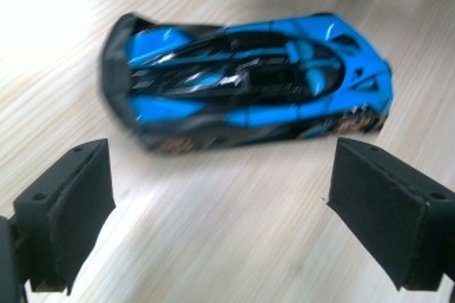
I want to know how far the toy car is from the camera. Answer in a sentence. The camera is 142 millimeters from the toy car.
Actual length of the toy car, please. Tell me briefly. 144 millimeters, roughly.
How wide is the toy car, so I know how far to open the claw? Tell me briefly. 64 millimeters, roughly.
